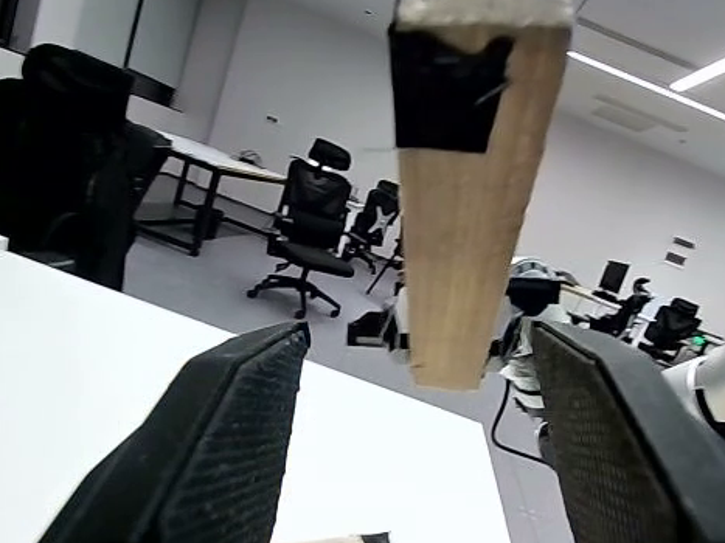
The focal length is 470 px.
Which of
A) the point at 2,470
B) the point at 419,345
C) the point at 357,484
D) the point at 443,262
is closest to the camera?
the point at 443,262

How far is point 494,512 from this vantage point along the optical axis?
49.9 cm

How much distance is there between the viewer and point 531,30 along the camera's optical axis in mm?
75

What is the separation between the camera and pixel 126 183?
133.0 centimetres

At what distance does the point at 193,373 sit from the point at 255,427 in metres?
0.013

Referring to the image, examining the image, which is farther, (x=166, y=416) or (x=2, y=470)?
(x=2, y=470)

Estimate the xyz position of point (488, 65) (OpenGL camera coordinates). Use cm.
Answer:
(2.1, 3.4, -8.0)

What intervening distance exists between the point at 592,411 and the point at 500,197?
1.87 inches

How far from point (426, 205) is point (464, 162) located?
0.014 m

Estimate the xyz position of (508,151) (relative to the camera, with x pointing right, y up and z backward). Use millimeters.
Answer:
(28, 23, -89)

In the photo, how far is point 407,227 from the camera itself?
10.8 centimetres

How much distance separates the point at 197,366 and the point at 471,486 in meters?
0.540

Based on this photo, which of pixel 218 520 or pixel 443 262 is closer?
pixel 218 520

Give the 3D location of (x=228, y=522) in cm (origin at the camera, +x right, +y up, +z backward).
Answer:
(-1.8, -3.5, -6.5)

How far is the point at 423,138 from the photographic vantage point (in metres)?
0.090

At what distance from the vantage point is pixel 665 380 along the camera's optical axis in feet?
0.204

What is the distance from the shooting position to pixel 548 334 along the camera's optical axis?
0.298 ft

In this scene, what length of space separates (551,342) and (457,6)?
0.061 metres

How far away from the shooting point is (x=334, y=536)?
39.3cm

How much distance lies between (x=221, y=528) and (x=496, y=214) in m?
0.077

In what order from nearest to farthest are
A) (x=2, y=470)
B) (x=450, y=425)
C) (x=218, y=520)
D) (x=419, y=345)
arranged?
(x=218, y=520)
(x=419, y=345)
(x=2, y=470)
(x=450, y=425)

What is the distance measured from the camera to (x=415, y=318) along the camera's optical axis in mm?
141

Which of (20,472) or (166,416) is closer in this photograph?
(166,416)
